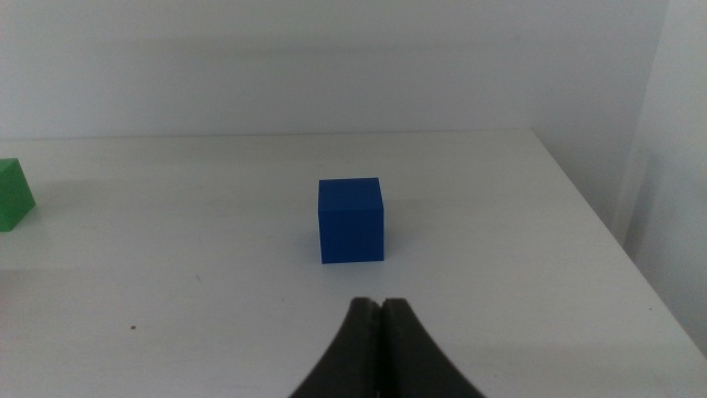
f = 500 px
Edge to edge, the blue cube spans 5.0 centimeters.
